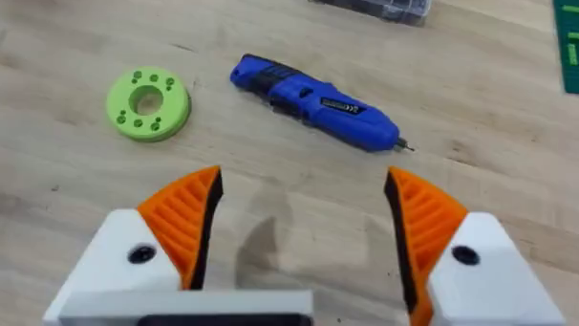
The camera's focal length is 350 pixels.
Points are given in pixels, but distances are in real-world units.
distance from the spot at pixel [311, 226] to the spot at pixel [92, 168] ... 20.9 centimeters
the spot at pixel [507, 139] distance from the spot at pixel [43, 195] ... 44.5 centimeters
farther from camera (the spot at pixel [311, 226] vs the spot at pixel [422, 56]) ... the spot at pixel [422, 56]
